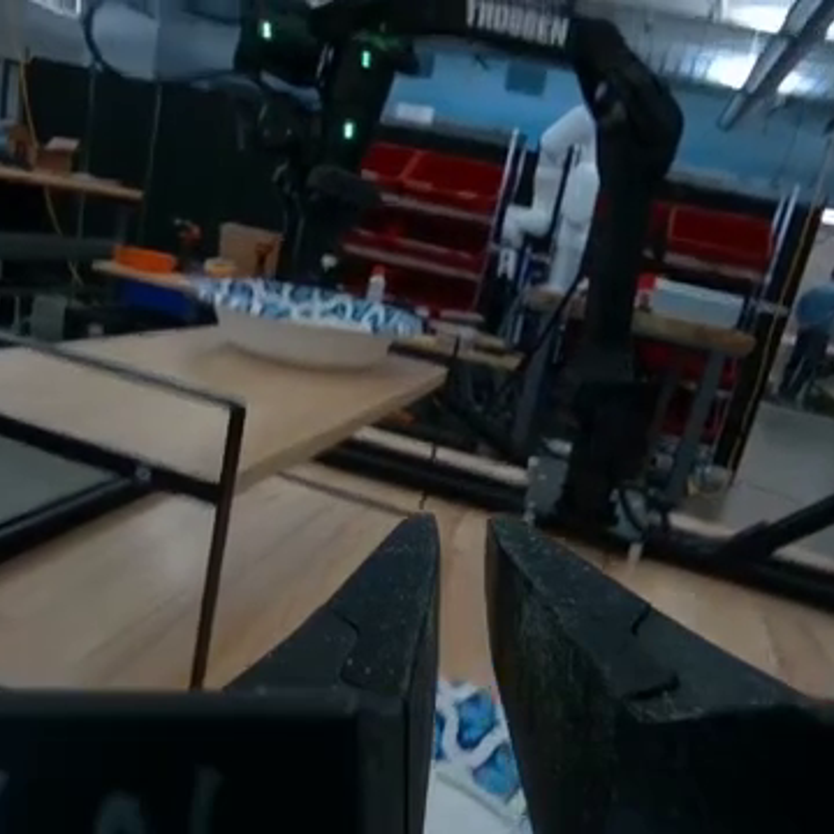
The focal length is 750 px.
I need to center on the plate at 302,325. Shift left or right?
Left.
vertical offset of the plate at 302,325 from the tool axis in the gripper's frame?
0.059 metres down.
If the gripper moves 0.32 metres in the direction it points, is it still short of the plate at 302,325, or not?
Yes.
